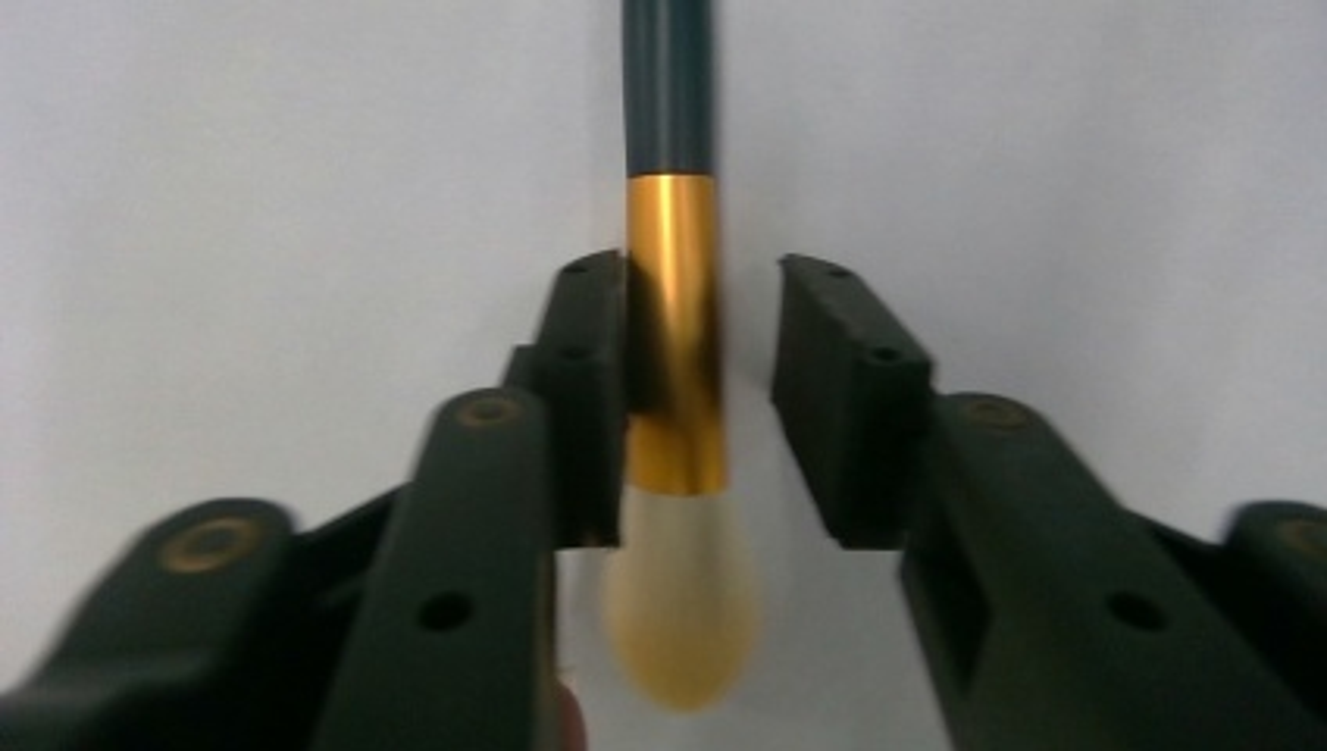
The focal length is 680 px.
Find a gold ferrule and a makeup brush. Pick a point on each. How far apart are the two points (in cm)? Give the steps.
Gold ferrule: at (674, 436), depth ≈ 9.1 cm
Makeup brush: at (680, 577), depth ≈ 9.1 cm
Offset in the image plane ≈ 1.9 cm
Depth offset = 9.1 - 9.1 = 0.0 cm
Distance = √(offset in the image plane² + depth offset²) = √(1.9² + 0.0²) = 1.9 cm
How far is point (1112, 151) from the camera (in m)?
0.105
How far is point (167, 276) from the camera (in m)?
0.111
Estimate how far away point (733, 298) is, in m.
0.109
